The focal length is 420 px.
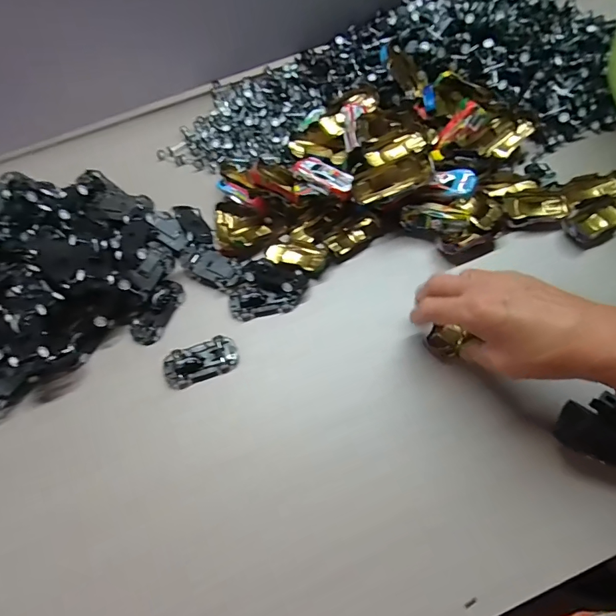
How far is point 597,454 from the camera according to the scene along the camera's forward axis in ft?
0.943

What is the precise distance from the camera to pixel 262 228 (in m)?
0.442

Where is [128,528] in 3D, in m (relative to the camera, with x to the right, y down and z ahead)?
(-0.156, 0.191, 0.363)

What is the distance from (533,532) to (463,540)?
0.051 meters

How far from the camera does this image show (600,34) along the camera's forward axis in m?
0.522

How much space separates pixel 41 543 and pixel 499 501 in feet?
1.237

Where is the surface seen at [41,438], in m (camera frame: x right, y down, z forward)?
(-0.232, 0.113, 0.365)

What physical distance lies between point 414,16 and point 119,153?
0.398 m

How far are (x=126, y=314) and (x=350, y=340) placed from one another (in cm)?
21.4

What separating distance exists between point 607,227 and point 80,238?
1.609 ft

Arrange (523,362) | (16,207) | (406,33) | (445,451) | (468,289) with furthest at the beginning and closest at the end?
(406,33)
(16,207)
(445,451)
(468,289)
(523,362)

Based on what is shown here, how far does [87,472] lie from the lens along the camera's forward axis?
0.368 metres

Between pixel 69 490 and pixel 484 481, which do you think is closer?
pixel 484 481

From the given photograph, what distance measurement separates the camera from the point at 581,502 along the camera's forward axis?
29.8 centimetres

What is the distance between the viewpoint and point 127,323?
0.396 m

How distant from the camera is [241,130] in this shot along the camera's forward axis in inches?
19.47

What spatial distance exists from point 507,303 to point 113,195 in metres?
0.381

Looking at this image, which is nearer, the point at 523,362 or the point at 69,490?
the point at 523,362

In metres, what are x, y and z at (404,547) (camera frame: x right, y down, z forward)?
(0.079, 0.195, 0.340)

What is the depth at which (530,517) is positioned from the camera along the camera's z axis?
30.8cm

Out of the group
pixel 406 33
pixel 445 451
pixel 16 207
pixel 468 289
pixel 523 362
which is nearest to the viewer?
pixel 523 362

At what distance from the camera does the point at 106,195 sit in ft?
1.413

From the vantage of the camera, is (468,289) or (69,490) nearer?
(468,289)
